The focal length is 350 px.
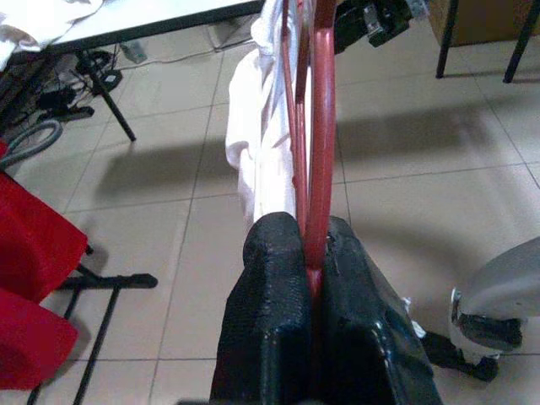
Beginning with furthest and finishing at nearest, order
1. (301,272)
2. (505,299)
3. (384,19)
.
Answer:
(505,299)
(384,19)
(301,272)

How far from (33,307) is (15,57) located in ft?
1.683

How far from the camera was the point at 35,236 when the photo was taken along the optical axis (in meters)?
0.772

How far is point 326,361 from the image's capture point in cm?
6.2

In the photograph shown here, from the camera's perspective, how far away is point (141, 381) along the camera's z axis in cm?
86.8

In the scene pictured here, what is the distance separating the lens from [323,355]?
2.46 inches

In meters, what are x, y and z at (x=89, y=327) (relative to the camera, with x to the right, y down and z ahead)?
(-0.532, 0.352, 0.978)

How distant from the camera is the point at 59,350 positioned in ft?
2.698

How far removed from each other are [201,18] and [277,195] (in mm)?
475

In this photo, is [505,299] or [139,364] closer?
[505,299]

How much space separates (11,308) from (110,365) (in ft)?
1.086

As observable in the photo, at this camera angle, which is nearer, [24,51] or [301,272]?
[301,272]

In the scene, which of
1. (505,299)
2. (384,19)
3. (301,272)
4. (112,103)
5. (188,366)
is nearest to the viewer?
(301,272)

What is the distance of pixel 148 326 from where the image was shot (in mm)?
952

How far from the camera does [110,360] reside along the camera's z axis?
0.916 metres

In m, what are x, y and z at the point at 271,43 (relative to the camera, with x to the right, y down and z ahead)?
(-0.001, -0.089, 0.183)

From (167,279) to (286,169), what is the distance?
0.965 metres

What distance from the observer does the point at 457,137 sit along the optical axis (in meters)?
1.156

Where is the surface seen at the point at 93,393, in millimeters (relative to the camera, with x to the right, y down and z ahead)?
(-465, 482, 871)

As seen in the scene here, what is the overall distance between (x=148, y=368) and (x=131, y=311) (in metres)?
0.179

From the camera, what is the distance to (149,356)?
904 millimetres

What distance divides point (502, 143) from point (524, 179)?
15.2 centimetres

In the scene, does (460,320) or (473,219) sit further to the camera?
(473,219)
